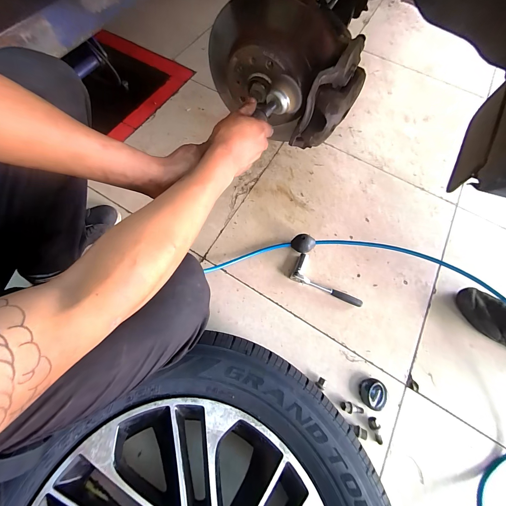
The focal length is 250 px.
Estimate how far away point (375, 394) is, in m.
0.584
